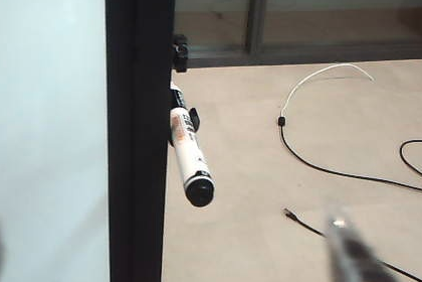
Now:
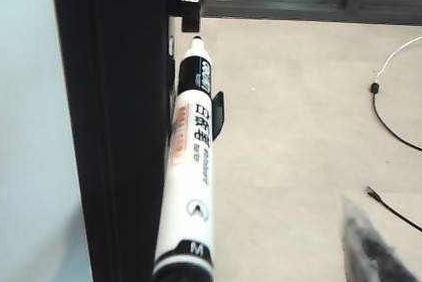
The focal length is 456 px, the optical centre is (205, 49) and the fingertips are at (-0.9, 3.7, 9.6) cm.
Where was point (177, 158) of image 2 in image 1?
[181, 140]
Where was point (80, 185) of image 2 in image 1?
[109, 179]
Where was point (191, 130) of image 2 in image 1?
[184, 127]
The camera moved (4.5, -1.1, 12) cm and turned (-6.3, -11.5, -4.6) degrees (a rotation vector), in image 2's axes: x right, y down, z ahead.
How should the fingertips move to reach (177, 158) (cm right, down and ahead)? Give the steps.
Match in image 1: (181, 140)
Lens distortion: small
Without the rotation = (181, 140) rotated by (6.3, 11.5, 4.6) degrees = (267, 91)
Shift in x = 267 - 177 = 90 px
Pixels from centre = 267 - 205 = 62 px
Depth = (focal length * move right - pixels from centre * move ahead) / shift = (456 * 4.5 - 62 * 12) / 90 = (2052 - 744) / 90 = 1308 / 90 = 14.5 cm
Right of the camera = (x - centre x) * depth / focal length = (177 - 205) * 14.5 / 456 = -0.9 cm
Down from the camera = (y - centre y) * depth / focal length = (158 - 49) * 14.5 / 456 = 3.5 cm
From the fingertips = (right, down, depth) - fingertips = (-0.9, 3.5, 14.5) - (-0.9, 3.7, 9.6) = (0.0, -0.2, 4.9) cm
Between the fingers? no
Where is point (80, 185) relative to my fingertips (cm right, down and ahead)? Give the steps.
Match in image 1: (109, 179)
Lens distortion: small
Without the rotation = (109, 179) rotated by (6.3, 11.5, 4.6) degrees = (195, 120)
Shift in x = 195 - 80 = 115 px
Pixels from centre = 195 - 205 = -10 px
Depth = (focal length * move right - pixels from centre * move ahead) / shift = (456 * 4.5 - (-10) * 12) / 115 = (2052 - (-120)) / 115 = 2172 / 115 = 18.9 cm
Right of the camera = (x - centre x) * depth / focal length = (80 - 205) * 18.9 / 456 = -5.2 cm
Down from the camera = (y - centre y) * depth / focal length = (185 - 49) * 18.9 / 456 = 5.6 cm
From the fingertips = (right, down, depth) - fingertips = (-5.2, 5.6, 18.9) - (-0.9, 3.7, 9.6) = (-4.3, 1.9, 9.3) cm
Between the fingers? no
